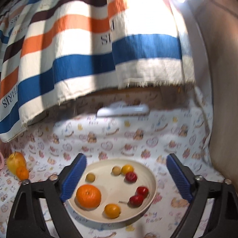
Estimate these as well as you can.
farther from camera (the surface at (114, 31) vs the surface at (186, 152)) = surface at (186, 152)
the surface at (163, 77) z-depth (cm) = 20.6
the surface at (159, 78) distance to camera (cm) = 20.8
